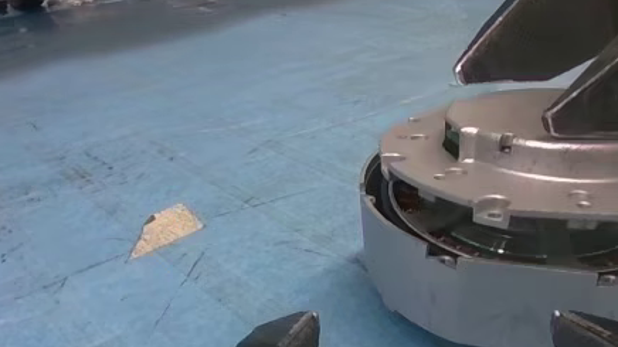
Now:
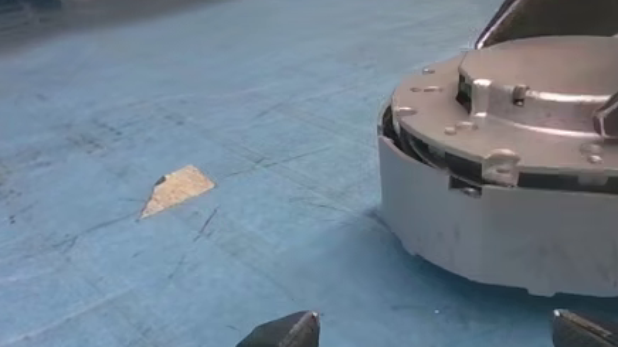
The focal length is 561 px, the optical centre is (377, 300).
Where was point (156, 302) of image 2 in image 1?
out of view
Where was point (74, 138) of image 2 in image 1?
[66, 171]
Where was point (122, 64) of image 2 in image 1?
[116, 93]
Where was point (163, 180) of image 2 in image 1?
[153, 219]
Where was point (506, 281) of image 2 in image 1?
[480, 340]
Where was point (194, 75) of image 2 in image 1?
[187, 107]
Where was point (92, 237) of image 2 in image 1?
[82, 278]
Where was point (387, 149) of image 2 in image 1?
[366, 206]
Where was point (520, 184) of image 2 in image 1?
moved
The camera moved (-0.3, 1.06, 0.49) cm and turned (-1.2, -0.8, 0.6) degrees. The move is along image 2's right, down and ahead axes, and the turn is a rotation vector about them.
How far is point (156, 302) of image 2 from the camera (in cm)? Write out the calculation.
Match in image 1: out of view, so can't triangulate
Depth ≈ 14.9 cm
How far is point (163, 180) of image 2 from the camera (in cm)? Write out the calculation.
Match in image 1: (153, 219)
Lens distortion: small
With the camera's turn undone = (153, 219) rotated by (1.2, 0.8, -0.6) degrees = (160, 210)
Parallax in y = 210 - 180 = 30 px
Pixels from centre = 210 - 300 = -90 px
Depth = (focal length * move down - pixels from centre * move ahead) / parallax = (561 * 1.06 - (-90) * 0.49) / 30 = (594.66 - (-44.1)) / 30 = 638.76 / 30 = 21.3 cm
